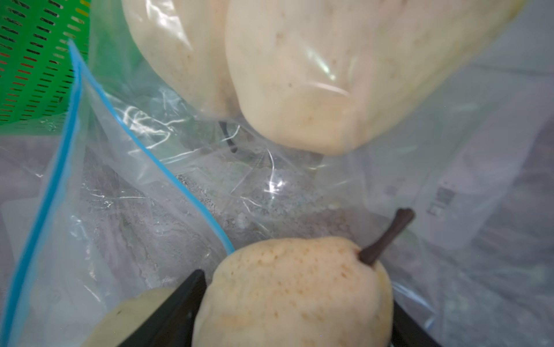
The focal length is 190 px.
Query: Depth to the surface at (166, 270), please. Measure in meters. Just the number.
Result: 0.166
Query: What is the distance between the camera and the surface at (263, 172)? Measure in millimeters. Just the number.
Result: 128
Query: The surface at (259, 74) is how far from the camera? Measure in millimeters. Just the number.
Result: 58
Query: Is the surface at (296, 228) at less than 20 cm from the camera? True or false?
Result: true
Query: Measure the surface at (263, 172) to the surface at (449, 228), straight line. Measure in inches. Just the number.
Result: 3.8
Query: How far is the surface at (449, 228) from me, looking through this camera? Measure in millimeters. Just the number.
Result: 84
